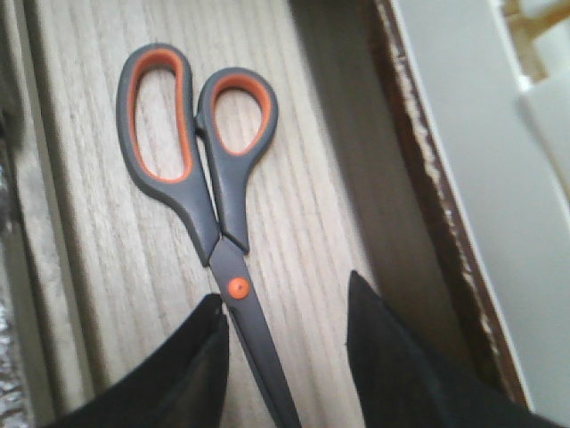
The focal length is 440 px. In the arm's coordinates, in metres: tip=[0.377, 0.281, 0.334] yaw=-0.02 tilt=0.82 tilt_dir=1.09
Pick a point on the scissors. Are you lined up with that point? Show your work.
Scissors: at (220, 240)
Going straight down, the gripper lands at: (205, 343)
Offset right in the picture: about 0.002 m
Offset up in the picture: about 0.044 m
Picture right, in the arm's axes = (cos(yaw), sin(yaw)) = (cos(-0.02), sin(-0.02)) = (1.000, -0.020)
Picture up, in the arm's axes = (-sin(yaw), cos(yaw)) = (0.020, 1.000)
Move = offset right * picture right + offset up * picture up = 0.002 * (1.000, -0.020) + 0.044 * (0.020, 1.000) = (0.003, 0.044) m
New position = tip + move = (0.377, 0.281) + (0.003, 0.044) = (0.380, 0.325) m
Distance to move = sqrt(0.003^2 + 0.044^2) = 0.044 m
Lined up (within 0.02 m)? 0.044 >= 0.02, so no
